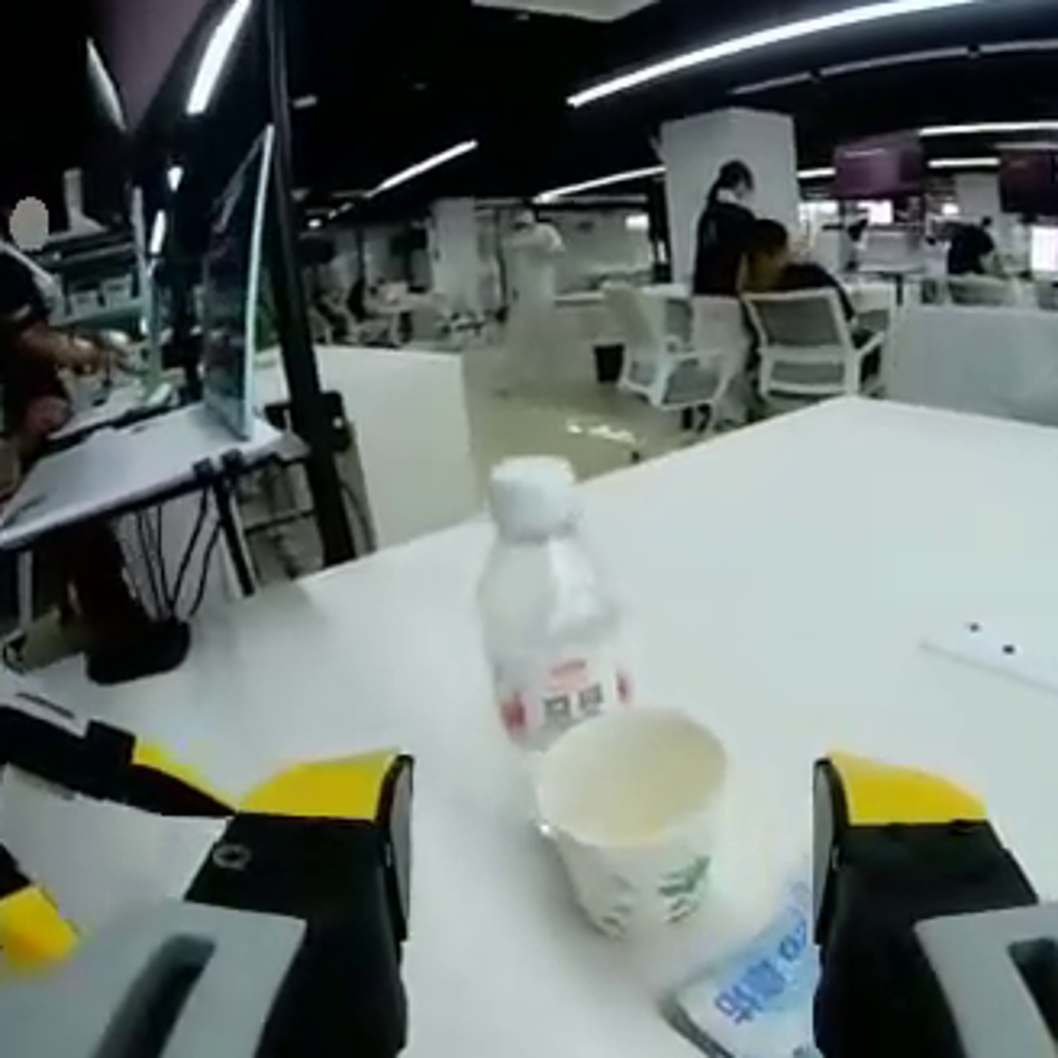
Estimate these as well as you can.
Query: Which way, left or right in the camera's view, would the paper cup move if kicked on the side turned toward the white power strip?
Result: Left
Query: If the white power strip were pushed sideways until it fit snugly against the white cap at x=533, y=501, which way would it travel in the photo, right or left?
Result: Left
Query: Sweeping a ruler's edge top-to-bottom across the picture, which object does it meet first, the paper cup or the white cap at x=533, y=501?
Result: The white cap
